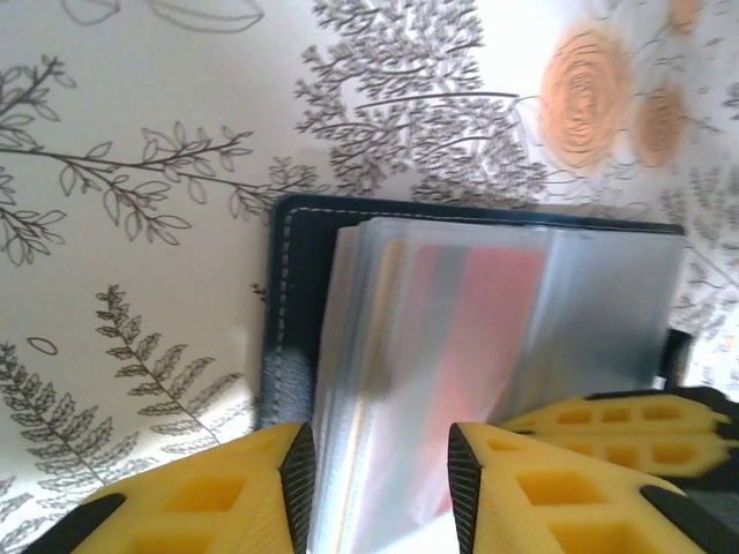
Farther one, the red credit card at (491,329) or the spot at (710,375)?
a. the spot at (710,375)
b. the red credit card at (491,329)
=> a
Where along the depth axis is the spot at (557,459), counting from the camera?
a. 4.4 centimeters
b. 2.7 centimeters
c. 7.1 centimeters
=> c
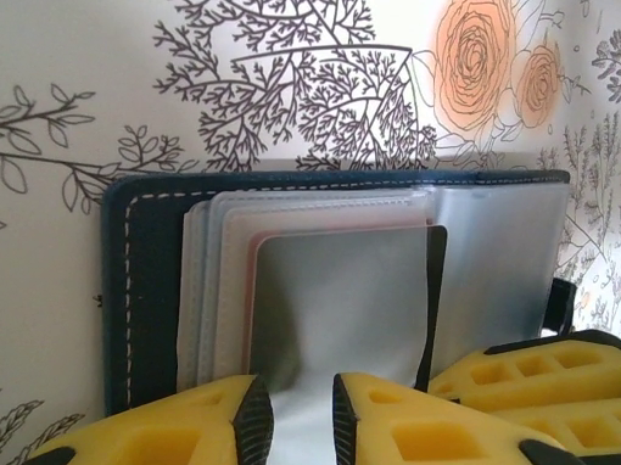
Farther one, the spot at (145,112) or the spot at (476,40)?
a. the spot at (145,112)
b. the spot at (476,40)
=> b
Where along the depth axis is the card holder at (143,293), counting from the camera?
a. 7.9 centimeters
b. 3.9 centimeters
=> a
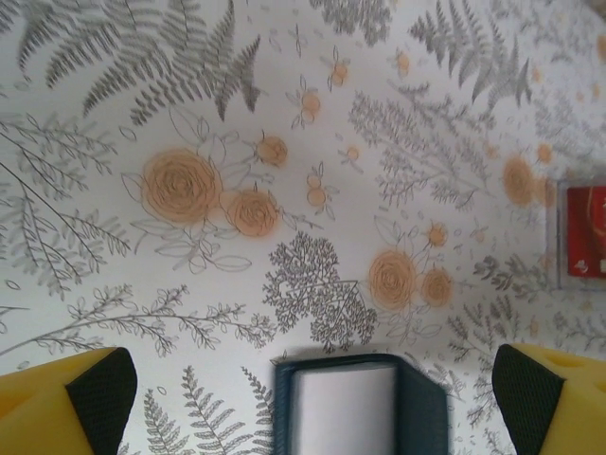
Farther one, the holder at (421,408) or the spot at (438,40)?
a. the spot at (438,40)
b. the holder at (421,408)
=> a
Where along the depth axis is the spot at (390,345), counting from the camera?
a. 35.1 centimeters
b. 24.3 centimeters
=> b
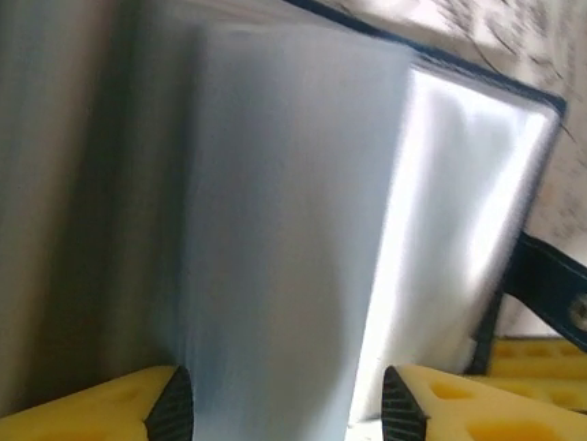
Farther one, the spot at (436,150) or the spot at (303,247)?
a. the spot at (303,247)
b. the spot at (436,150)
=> b
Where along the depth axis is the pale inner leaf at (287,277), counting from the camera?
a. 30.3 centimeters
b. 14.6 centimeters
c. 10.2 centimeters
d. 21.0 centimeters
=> c
